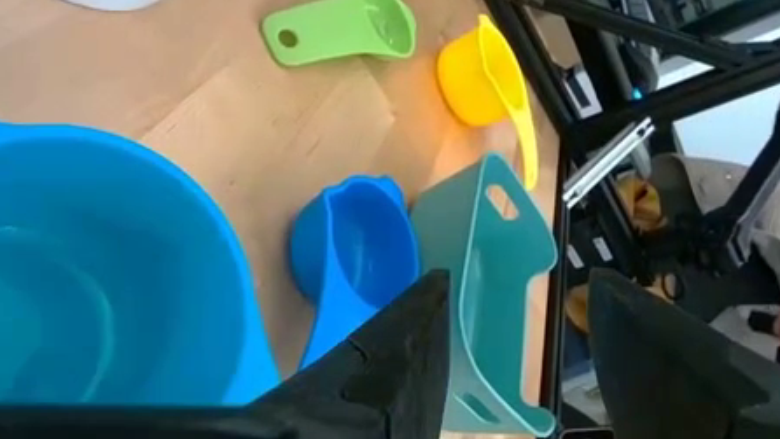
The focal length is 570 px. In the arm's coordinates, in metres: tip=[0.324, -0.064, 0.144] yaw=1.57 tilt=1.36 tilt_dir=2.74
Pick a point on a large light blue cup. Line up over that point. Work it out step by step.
Large light blue cup: pixel (58, 273)
Going straight down, the gripper lands at: (62, 428)
Error right in the picture ≈ -0.024 m
Error up in the picture ≈ 0.037 m
Picture right, in the arm's axes = (cos(yaw), sin(yaw)) = (cos(1.57), sin(1.57)) = (0.001, 1.000)
Picture up, in the arm's axes = (-sin(yaw), cos(yaw)) = (-1.000, 0.001)
Move = error right · picture right + error up · picture up = -0.024 · (0.001, 1.000) + 0.037 · (-1.000, 0.001) = (-0.037, -0.024) m
Goal = tip + move = (0.324, -0.064) + (-0.037, -0.024) = (0.287, -0.088) m
Distance to move = √((-0.037)² + (-0.024)²) = 0.044 m
Lined up before the move (within 0.02 m)? 0.044 ≥ 0.02, so no
